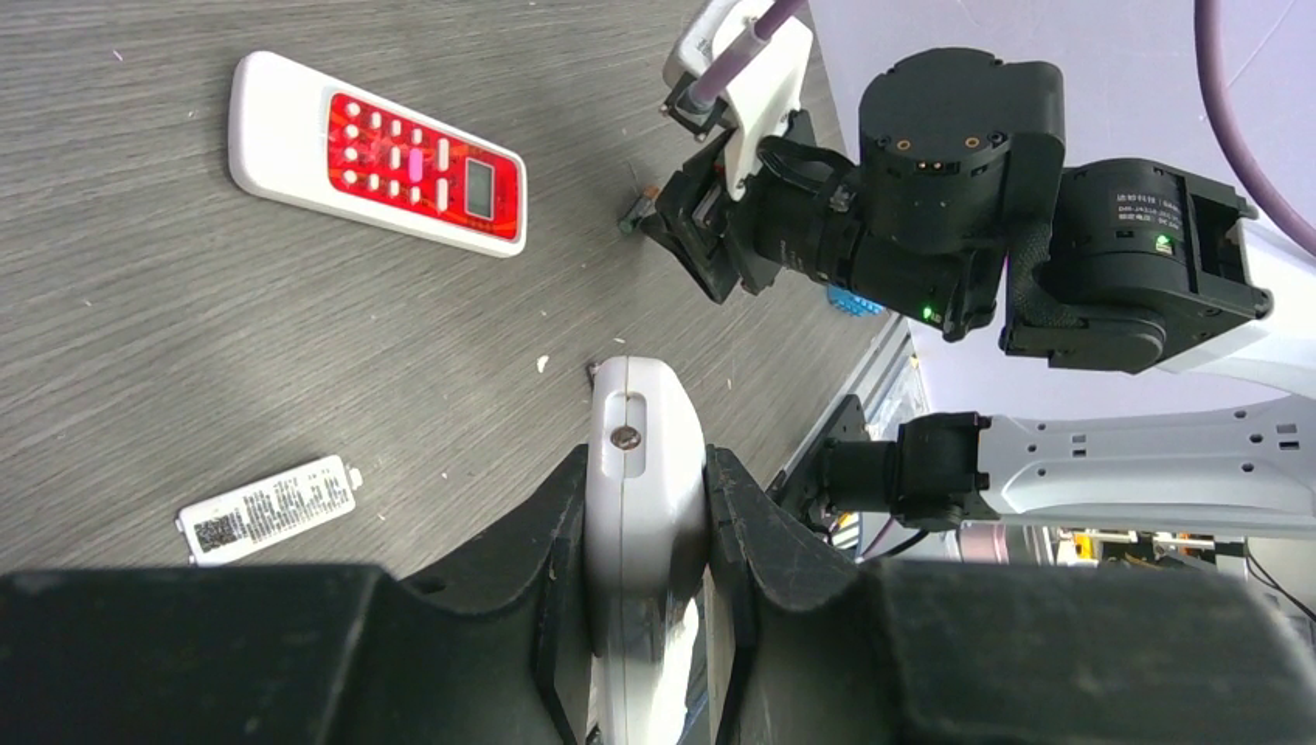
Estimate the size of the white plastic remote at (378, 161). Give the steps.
Physical size ≈ 13.1 cm
Edge pixels: (230, 112), (525, 210)
Apparent size = sqrt((525 - 230)^2 + (210 - 112)^2) = 311 px
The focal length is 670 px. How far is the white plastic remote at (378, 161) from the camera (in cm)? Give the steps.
Distance from the camera = focal length * physical size / apparent size = 670 * 13.1 / 311 = 28.2 cm
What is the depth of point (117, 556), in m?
0.214
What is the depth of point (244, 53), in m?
0.257
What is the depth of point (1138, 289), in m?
0.256
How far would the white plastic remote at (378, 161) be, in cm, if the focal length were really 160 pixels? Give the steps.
Distance from the camera = focal length * physical size / apparent size = 160 * 13.1 / 311 = 6.7 cm
